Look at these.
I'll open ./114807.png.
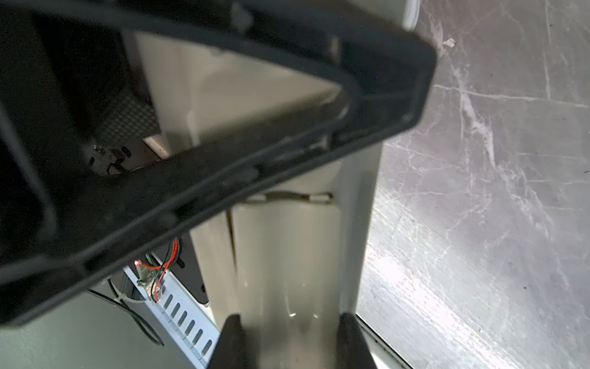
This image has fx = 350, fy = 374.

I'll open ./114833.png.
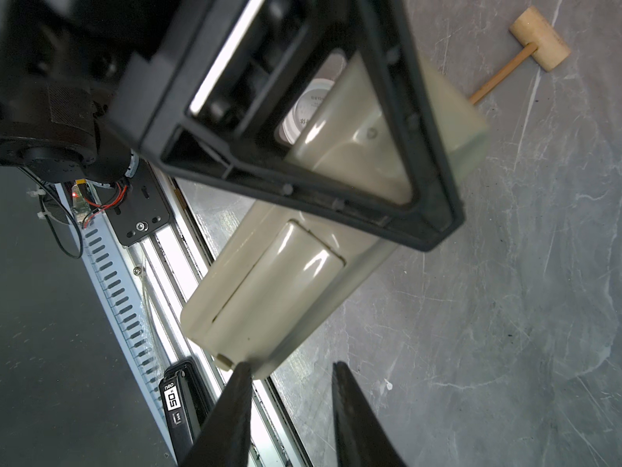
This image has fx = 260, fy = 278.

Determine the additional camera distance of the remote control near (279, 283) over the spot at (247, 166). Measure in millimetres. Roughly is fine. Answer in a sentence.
Taking the spot at (247, 166) as the reference, the remote control near (279, 283) is farther away by 32 millimeters.
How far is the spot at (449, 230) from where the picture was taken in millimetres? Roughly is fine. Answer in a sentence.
The estimated depth of the spot at (449, 230) from the camera is 76 millimeters.
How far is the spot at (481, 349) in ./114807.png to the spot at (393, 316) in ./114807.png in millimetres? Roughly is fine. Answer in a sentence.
A string stretched from the spot at (481, 349) in ./114807.png to the spot at (393, 316) in ./114807.png would measure 60 millimeters.
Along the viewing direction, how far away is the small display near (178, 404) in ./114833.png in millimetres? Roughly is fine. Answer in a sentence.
By my estimate, the small display near (178, 404) in ./114833.png is 272 millimeters from the camera.
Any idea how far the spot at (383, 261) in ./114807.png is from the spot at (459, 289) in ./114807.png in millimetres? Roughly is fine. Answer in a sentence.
Between the spot at (383, 261) in ./114807.png and the spot at (459, 289) in ./114807.png, the distance is 54 millimeters.
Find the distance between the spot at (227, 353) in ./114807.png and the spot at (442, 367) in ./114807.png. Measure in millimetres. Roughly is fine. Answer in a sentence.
The spot at (442, 367) in ./114807.png lies at a distance from the spot at (227, 353) in ./114807.png of about 245 millimeters.
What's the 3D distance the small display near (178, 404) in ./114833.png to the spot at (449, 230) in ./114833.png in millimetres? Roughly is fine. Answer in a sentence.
The vector from the small display near (178, 404) in ./114833.png to the spot at (449, 230) in ./114833.png has a length of 314 millimeters.
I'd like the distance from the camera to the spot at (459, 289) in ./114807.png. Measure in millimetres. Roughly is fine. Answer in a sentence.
The z-distance from the camera to the spot at (459, 289) in ./114807.png is 261 millimeters.
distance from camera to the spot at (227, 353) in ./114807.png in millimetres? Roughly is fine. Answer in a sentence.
From the lens, the spot at (227, 353) in ./114807.png is about 76 millimeters away.
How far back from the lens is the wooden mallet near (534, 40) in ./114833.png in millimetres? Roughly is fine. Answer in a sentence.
The wooden mallet near (534, 40) in ./114833.png lies at roughly 329 millimeters from the camera.
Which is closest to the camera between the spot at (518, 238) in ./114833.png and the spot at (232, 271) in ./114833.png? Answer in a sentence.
Of the spot at (518, 238) in ./114833.png and the spot at (232, 271) in ./114833.png, the shallower in depth is the spot at (232, 271) in ./114833.png.
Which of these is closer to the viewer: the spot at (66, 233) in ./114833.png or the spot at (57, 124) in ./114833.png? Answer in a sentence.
Between the spot at (66, 233) in ./114833.png and the spot at (57, 124) in ./114833.png, the one closer to the camera is the spot at (57, 124) in ./114833.png.
